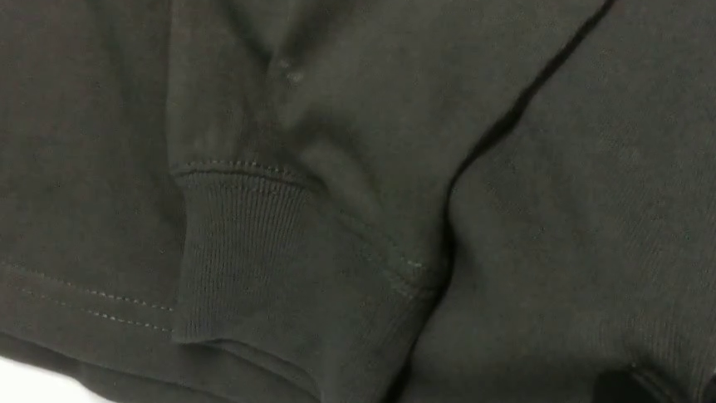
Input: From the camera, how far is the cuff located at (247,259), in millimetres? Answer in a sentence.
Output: Along the camera's viewing axis, the cuff located at (247,259) is 197 mm out.
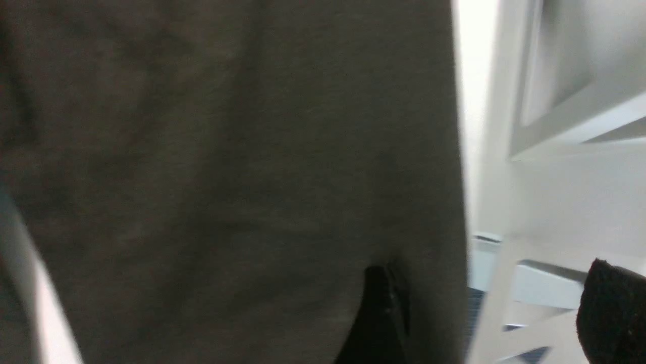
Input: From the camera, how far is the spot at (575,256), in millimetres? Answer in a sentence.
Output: Along the camera's viewing axis, the spot at (575,256) is 345 mm out.
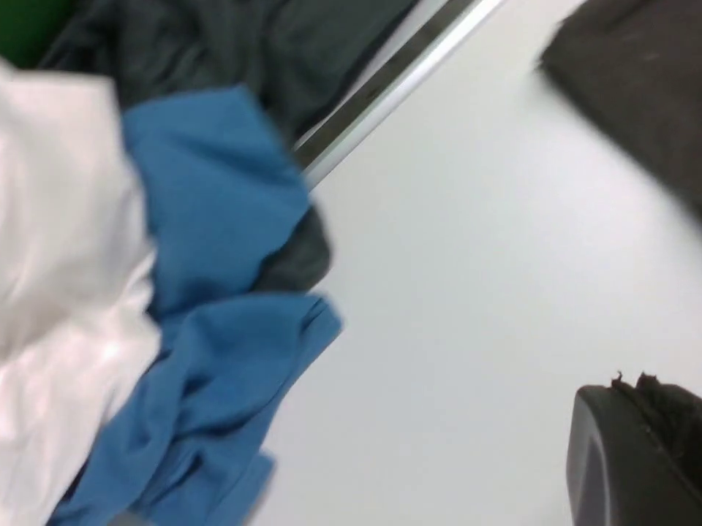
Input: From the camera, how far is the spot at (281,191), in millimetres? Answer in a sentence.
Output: Along the camera's viewing axis, the spot at (281,191) is 314 mm out.
